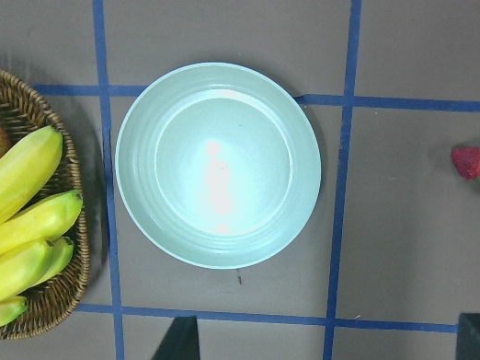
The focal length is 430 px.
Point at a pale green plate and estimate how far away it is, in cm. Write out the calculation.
Pixel: (219, 163)
Opposite edges: (131, 105), (304, 226)
Apparent span = √((304 - 131)² + (226 - 105)²) = 211 px
Actual span ≈ 19.7 cm
Depth = focal length · actual span / apparent span = 430 · 19.7 / 211 = 40.1 cm
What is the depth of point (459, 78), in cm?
40.7
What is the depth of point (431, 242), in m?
0.450
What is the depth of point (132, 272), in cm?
46.8
